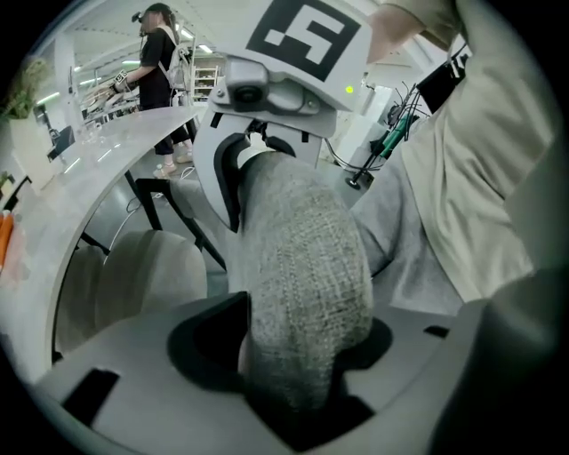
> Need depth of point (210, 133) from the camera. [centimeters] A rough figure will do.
Roughly 11 cm.
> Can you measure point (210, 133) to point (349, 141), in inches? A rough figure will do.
They're about 108 in apart.
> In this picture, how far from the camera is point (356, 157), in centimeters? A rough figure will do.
202 cm from the camera.
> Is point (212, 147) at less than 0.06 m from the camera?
Nope
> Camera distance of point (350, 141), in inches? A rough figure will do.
Its depth is about 80 in.
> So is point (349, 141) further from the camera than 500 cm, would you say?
Nope
